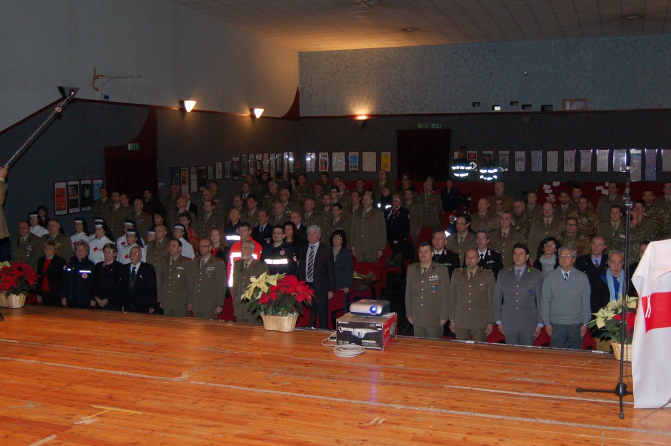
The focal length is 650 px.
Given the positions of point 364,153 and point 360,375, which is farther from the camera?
point 364,153

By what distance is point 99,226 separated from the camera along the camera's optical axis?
1003cm

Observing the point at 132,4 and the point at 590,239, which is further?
the point at 132,4

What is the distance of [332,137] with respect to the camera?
20392 mm

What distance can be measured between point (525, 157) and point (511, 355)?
13.0 meters

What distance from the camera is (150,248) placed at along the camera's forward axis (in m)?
9.46

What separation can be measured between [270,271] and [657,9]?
11.0m

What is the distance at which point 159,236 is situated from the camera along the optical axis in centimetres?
942

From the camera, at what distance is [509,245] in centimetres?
1003

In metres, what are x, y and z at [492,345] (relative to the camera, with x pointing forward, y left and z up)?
(6.63, -1.60, -1.25)

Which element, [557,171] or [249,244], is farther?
[557,171]

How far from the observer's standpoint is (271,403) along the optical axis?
525cm

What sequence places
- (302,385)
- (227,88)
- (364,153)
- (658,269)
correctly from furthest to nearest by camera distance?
(364,153), (227,88), (302,385), (658,269)

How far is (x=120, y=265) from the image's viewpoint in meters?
8.95

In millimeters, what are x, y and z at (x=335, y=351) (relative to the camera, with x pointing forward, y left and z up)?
(6380, -4, -1239)

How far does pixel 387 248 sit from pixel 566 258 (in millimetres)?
5673

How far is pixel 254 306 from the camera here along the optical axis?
725 centimetres

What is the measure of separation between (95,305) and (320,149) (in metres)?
12.4

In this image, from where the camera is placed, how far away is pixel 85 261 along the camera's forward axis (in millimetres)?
9043

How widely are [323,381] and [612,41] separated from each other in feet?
49.9

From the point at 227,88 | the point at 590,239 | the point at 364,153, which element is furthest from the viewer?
the point at 364,153

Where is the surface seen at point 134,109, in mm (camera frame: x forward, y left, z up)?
(13074, 3939, 2242)

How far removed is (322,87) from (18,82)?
11.1 m
